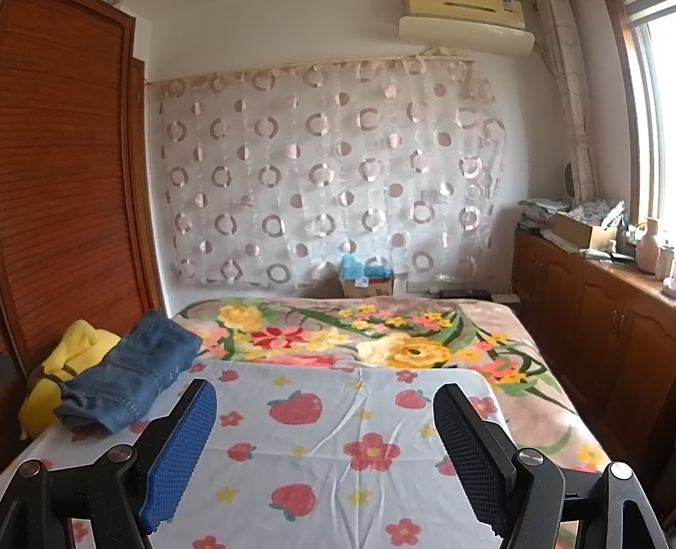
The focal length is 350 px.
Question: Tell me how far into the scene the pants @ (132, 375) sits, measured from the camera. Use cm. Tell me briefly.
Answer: About 45 cm.

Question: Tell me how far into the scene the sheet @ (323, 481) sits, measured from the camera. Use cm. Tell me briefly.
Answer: About 34 cm.

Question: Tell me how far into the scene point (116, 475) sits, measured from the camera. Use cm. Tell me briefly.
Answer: About 6 cm.

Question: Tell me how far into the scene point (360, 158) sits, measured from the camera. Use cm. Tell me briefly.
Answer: About 204 cm.

